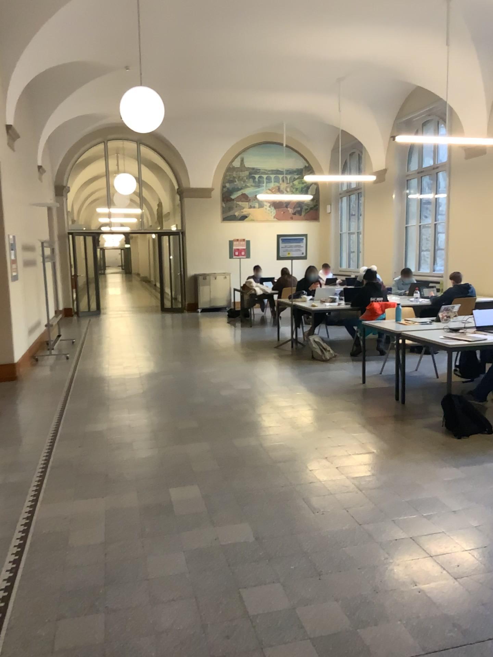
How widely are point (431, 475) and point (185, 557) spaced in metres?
1.85

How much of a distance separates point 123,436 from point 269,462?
133 centimetres

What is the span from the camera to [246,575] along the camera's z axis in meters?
2.61

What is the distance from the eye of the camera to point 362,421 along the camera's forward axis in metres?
4.89

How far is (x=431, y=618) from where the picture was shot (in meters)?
2.30

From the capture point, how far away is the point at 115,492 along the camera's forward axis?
139 inches

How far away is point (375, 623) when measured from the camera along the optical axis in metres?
2.27

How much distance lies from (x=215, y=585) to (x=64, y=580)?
728mm

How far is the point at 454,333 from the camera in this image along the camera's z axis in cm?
483

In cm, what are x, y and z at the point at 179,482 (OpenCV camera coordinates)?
(-44, 108, 368)

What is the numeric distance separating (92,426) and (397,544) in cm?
291

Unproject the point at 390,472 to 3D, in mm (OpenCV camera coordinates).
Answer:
(1002, 1044, 3789)

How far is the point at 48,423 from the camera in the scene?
16.0 feet

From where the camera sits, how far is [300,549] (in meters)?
2.82

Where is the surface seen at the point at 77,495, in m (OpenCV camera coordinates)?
(-1.08, 1.11, 3.51)

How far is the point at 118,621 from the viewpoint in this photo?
2.31 m
